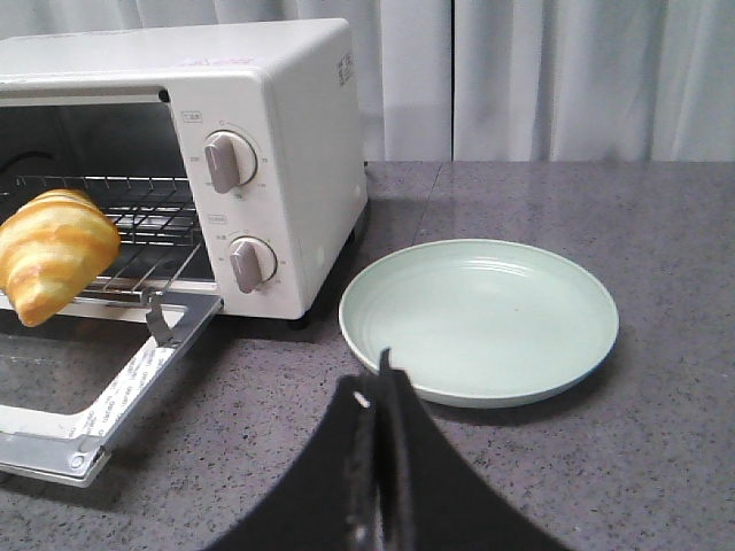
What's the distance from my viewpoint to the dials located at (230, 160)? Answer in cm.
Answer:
Depth: 34.7 centimetres.
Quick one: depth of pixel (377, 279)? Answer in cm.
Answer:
Estimated at 46.5 centimetres.
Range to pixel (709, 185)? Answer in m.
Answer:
0.614 metres from the camera.
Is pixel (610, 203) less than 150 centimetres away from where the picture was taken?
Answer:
Yes
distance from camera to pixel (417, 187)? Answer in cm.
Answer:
67.7 centimetres, roughly.
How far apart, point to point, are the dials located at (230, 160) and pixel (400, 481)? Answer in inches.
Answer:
~11.8 inches
